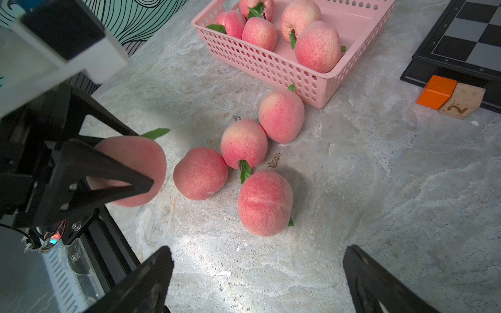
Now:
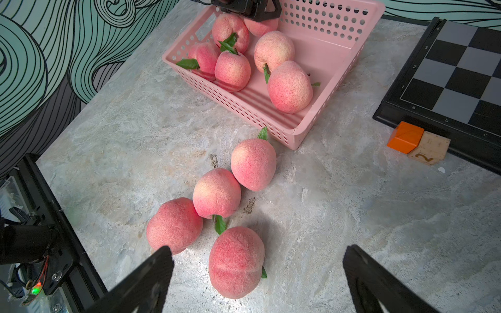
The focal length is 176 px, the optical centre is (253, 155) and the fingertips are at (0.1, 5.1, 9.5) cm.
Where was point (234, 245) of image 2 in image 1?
[267, 179]
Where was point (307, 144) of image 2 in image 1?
[333, 104]
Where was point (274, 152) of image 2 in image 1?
[302, 105]
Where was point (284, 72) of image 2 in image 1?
[315, 29]
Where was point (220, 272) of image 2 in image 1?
[252, 204]
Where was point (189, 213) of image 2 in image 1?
[217, 159]
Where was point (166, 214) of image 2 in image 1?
[195, 155]
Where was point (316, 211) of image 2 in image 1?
[344, 164]
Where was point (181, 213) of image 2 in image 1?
[209, 156]
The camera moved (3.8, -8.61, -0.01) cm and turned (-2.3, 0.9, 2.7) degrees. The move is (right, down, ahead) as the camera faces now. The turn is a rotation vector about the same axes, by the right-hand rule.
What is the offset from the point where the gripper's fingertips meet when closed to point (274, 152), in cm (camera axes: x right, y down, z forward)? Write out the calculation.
Match in image 1: (302, 105)
Lens distortion: small
Without the rotation = (302, 105) rotated by (2.3, -0.9, -2.7) degrees = (297, 95)
Parallax in y = 95 - 152 = -57 px
Pixels from centre = 95 - 155 = -60 px
Depth = (focal length · move down - pixels from centre · move ahead) / parallax = (176 · (-8.61) - (-60) · (-0.01)) / (-57) = (-1515.36 - 0.6) / (-57) = -1515.96 / (-57) = 26.6 cm
Right of the camera = (x - centre x) · depth / focal length = (274 - 253) · 26.6 / 176 = 3.2 cm
Down from the camera = (y - centre y) · depth / focal length = (152 - 155) · 26.6 / 176 = -0.5 cm
From the fingertips = (right, down, depth) - fingertips = (3.2, -0.5, 26.6) - (0.1, 5.1, 9.5) = (3.1, -5.6, 17.1) cm
Between the fingers? no
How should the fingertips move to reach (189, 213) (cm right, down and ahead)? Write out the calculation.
Match in image 1: (217, 159)
Lens distortion: small
Without the rotation = (217, 159) rotated by (2.3, -0.9, -2.7) degrees = (214, 154)
Parallax in y = 154 - 213 = -59 px
Pixels from centre = 154 - 155 = -1 px
Depth = (focal length · move down - pixels from centre · move ahead) / parallax = (176 · (-8.61) - (-1) · (-0.01)) / (-59) = (-1515.36 - 0.01) / (-59) = -1515.37 / (-59) = 25.7 cm
Right of the camera ≈ -9.5 cm
Down from the camera ≈ 8.0 cm
From the fingertips = (right, down, depth) - fingertips = (-9.5, 8.0, 25.7) - (0.1, 5.1, 9.5) = (-9.6, 2.9, 16.2) cm
Between the fingers? no
